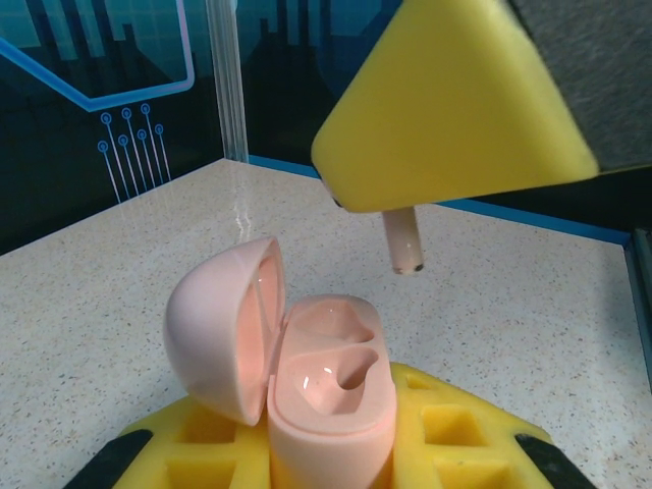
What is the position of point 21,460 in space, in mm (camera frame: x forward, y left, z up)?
(277, 214, -153)

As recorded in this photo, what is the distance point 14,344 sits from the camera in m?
0.371

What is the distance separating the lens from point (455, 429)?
6.7 centimetres

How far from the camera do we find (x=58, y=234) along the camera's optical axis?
21.54 inches

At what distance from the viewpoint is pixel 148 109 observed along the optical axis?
666 mm

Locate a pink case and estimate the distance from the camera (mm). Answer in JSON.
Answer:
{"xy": [328, 382], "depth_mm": 66}

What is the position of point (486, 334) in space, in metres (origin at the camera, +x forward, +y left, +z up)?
(0.386, -0.157, -0.089)

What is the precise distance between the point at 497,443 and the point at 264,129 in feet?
2.693

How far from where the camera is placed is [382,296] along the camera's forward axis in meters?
0.435

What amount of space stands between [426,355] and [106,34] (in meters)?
0.621

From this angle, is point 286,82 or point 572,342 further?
point 286,82

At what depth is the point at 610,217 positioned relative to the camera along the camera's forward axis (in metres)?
0.583

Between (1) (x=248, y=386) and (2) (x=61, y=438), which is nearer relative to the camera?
(1) (x=248, y=386)

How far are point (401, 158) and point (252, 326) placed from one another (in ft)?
0.117

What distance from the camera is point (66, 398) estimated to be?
0.320m

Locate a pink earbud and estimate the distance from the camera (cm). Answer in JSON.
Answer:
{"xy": [405, 239], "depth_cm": 7.6}

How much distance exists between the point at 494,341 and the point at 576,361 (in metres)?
0.071

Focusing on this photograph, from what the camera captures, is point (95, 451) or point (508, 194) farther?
point (508, 194)

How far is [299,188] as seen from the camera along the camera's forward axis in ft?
2.251
